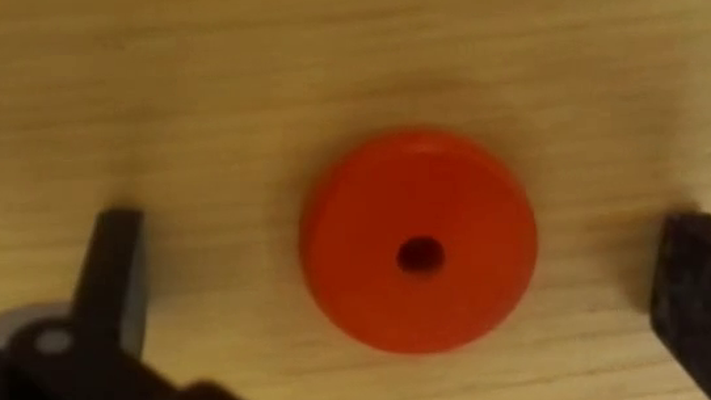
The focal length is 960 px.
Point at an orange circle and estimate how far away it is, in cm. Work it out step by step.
Pixel: (420, 236)
Opposite edges: (336, 324), (499, 161)
Size in pixels = √((499 - 336)² + (324 - 161)²) = 231 px
Actual size ≈ 3.6 cm
Depth = focal length · actual size / size in pixels = 960 · 3.6 / 231 = 15.0 cm
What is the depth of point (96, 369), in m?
0.110
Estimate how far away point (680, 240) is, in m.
0.152
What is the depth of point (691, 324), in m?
0.149
